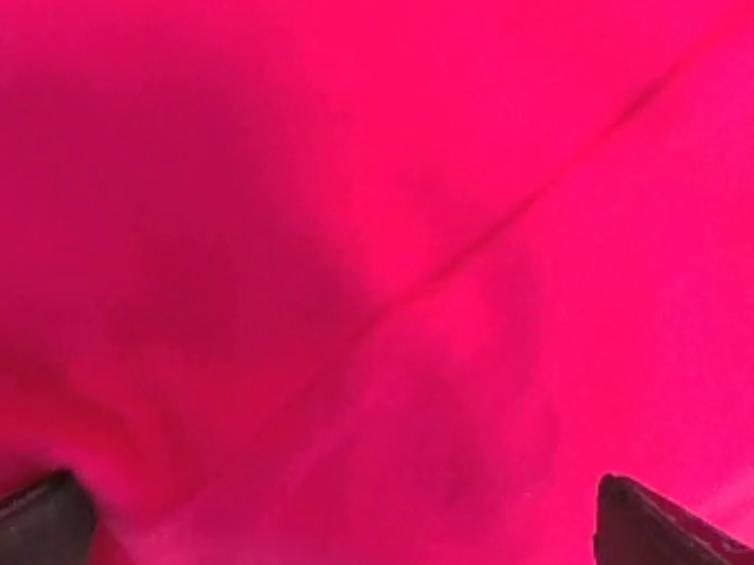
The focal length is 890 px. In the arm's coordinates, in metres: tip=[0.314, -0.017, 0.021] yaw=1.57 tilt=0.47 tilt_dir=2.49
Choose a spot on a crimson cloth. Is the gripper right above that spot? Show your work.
Crimson cloth: pixel (339, 197)
Where the gripper would land: (338, 490)
Gap right in the picture ≈ 0.003 m
Gap up in the picture ≈ 0.047 m
Picture right, in the arm's axes = (cos(yaw), sin(yaw)) = (cos(1.57), sin(1.57)) = (0.001, 1.000)
Picture up, in the arm's axes = (-sin(yaw), cos(yaw)) = (-1.000, 0.001)
Move = gap right × picture right + gap up × picture up = 0.003 × (0.001, 1.000) + 0.047 × (-1.000, 0.001) = (-0.047, 0.003) m
New position = tip + move = (0.314, -0.017) + (-0.047, 0.003) = (0.267, -0.014) m
Distance to move = √((-0.047)² + 0.003²) = 0.047 m
Lined up (within 0.02 m)? 0.047 ≥ 0.02, so no
